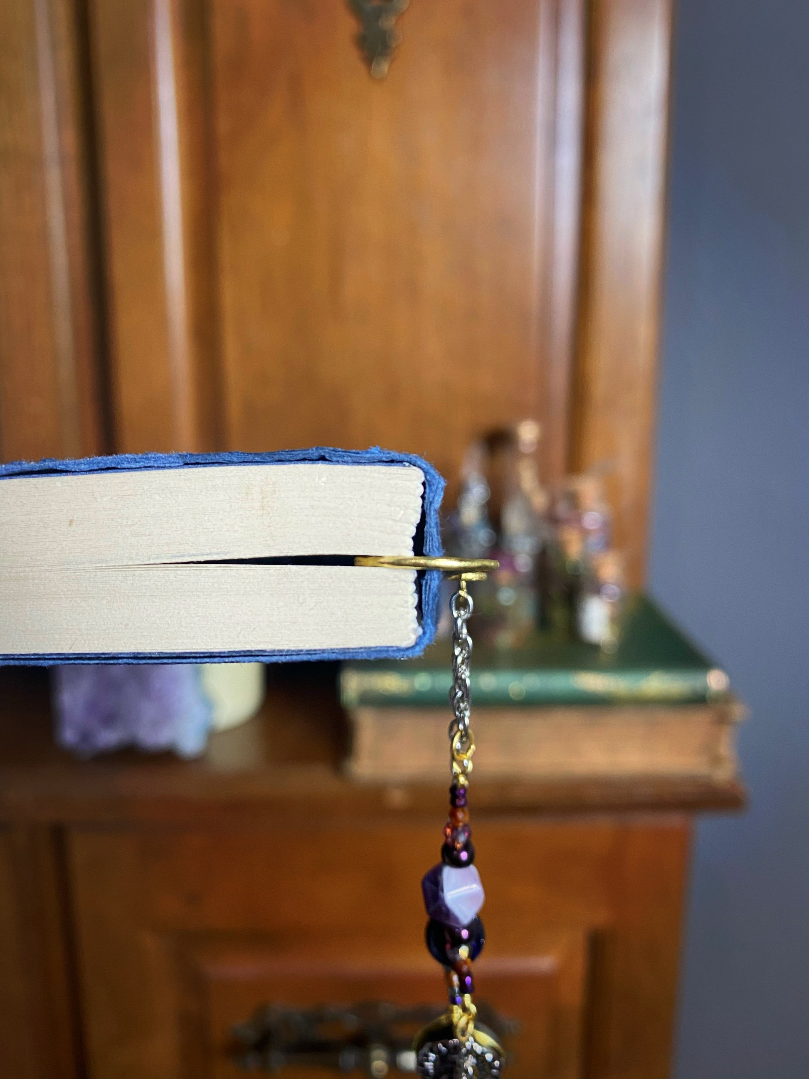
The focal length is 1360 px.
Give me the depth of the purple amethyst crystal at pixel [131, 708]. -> 573 mm
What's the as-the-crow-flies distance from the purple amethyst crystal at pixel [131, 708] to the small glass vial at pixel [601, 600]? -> 208 mm
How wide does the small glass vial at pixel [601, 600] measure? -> 20 mm
